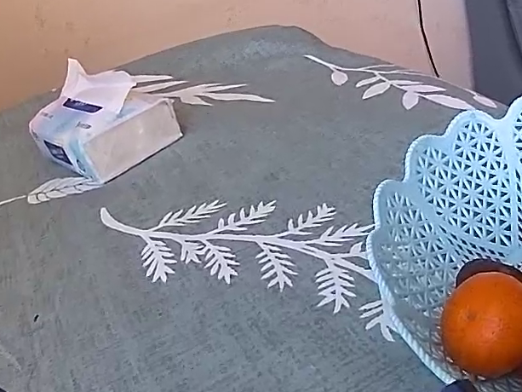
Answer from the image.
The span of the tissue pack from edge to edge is 0.09 metres.
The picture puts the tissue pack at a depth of 0.41 metres.
